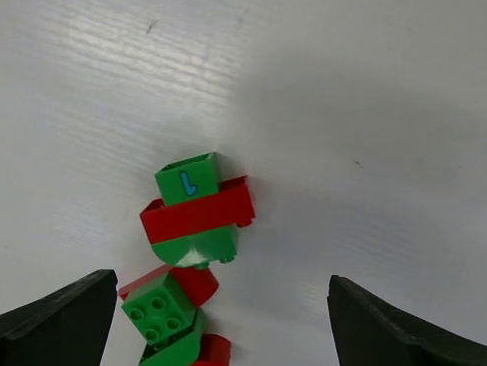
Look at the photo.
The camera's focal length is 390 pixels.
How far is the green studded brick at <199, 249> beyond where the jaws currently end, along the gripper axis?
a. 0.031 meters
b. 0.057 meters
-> b
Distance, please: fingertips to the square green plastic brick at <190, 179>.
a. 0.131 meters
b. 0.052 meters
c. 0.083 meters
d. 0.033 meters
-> c
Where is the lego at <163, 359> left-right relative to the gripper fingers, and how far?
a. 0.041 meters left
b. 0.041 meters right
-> a
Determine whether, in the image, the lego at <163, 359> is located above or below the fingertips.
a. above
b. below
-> b
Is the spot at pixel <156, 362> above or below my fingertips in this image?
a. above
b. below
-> b
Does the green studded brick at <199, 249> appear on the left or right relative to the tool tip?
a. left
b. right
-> a
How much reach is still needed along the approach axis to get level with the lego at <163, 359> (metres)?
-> 0.018 meters
